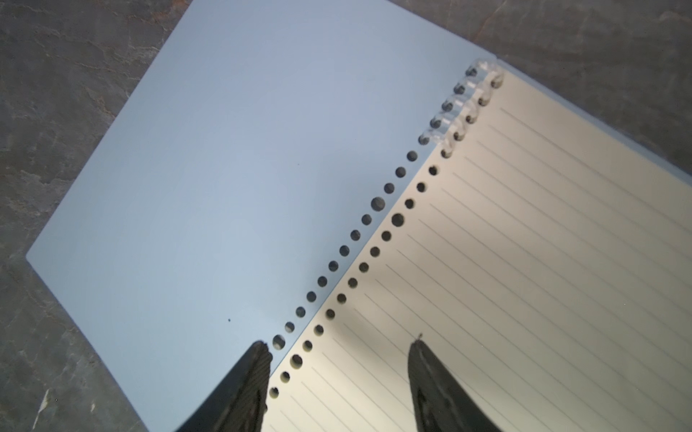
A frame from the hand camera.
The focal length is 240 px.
Looking through the wrist camera, on which side of the gripper would you not find the cream lined page at [534, 263]: left or right? Format: JSON
=> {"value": "left"}
A horizontal scan of the image sees the cream lined page at [534, 263] before the blue notebook at [315, 146]. At which edge, right or left, does the scan finish? Format: JSON
=> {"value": "left"}
